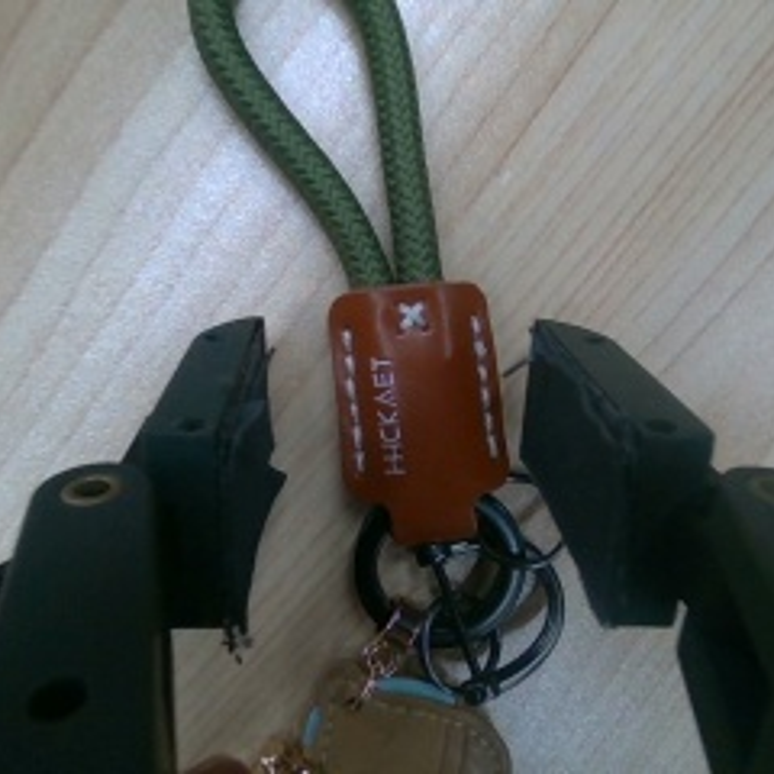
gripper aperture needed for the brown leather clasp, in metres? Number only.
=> 0.022
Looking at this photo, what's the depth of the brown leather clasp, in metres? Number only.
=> 0.094
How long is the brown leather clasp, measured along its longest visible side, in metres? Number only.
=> 0.035
